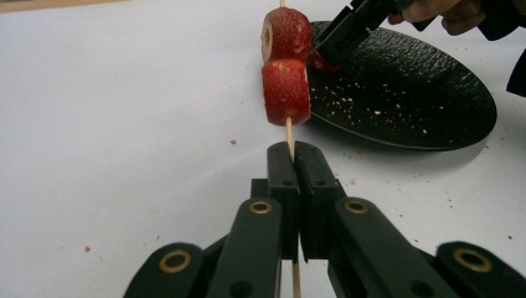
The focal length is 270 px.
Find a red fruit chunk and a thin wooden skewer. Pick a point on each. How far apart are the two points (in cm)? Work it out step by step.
Red fruit chunk: at (283, 71), depth ≈ 10.3 cm
Thin wooden skewer: at (289, 126), depth ≈ 11.0 cm
Offset in the image plane ≈ 2.1 cm
Depth offset = 11.0 − 10.3 = 0.7 cm
Total distance = √(offset in the image plane² + depth offset²) = √(2.1² + 0.7²) = 2.2 cm
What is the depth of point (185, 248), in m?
0.06
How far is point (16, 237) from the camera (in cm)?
13.8
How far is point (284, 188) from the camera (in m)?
0.08
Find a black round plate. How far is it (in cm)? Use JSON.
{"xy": [405, 97], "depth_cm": 24.7}
